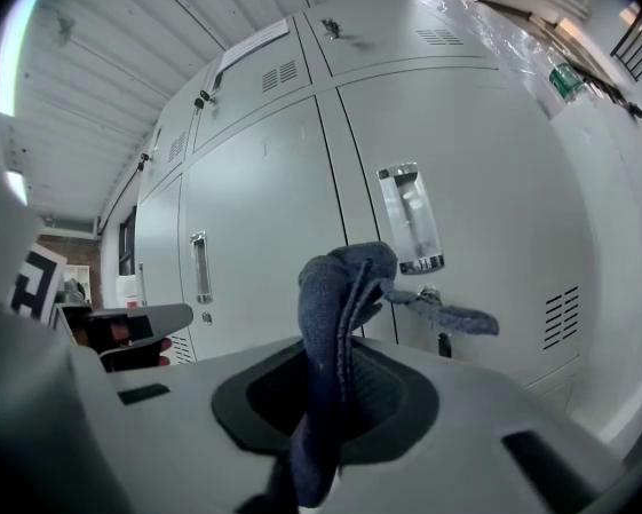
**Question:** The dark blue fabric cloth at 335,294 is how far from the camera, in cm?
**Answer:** 9.0 cm.

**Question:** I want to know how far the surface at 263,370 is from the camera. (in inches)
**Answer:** 2.6 in.

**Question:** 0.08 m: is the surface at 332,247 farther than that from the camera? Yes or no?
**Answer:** Yes.

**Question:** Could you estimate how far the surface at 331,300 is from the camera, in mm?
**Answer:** 88 mm.

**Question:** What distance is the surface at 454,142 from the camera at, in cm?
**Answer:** 13.2 cm.

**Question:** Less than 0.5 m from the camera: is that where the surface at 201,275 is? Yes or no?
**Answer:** Yes.

